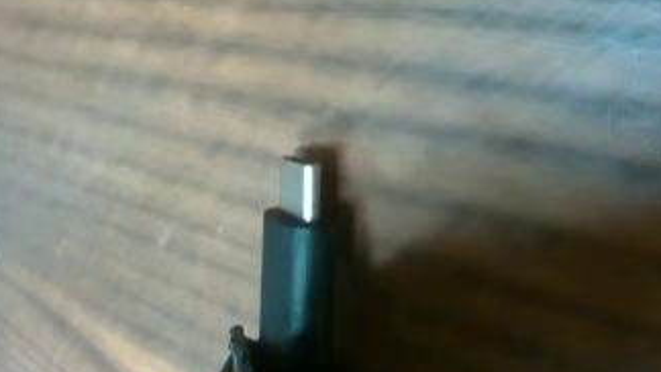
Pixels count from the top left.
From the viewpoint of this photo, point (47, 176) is 125 millimetres away.
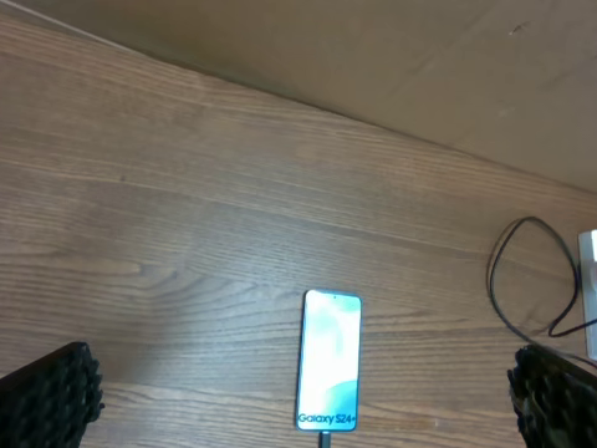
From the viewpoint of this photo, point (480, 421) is 539 millimetres away.
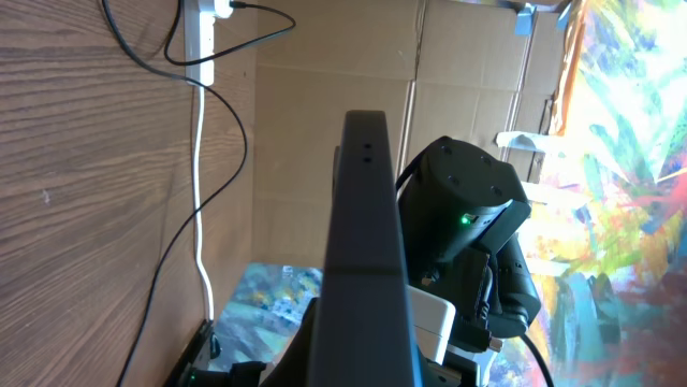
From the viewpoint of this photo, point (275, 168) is 1029 millimetres away.
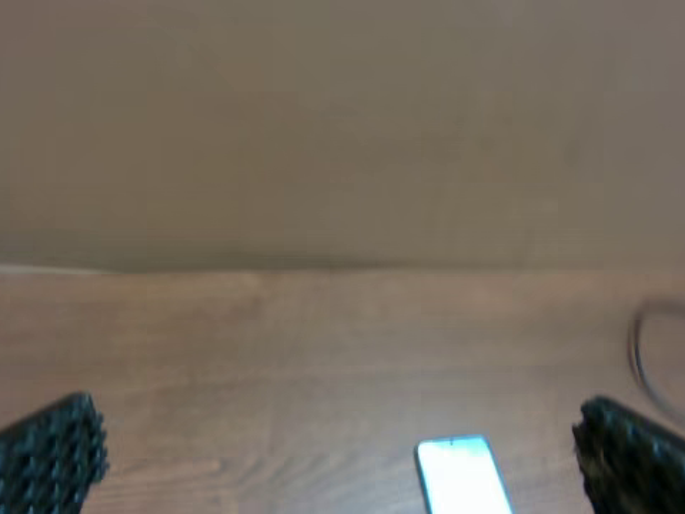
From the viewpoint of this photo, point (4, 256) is 607 millimetres away.
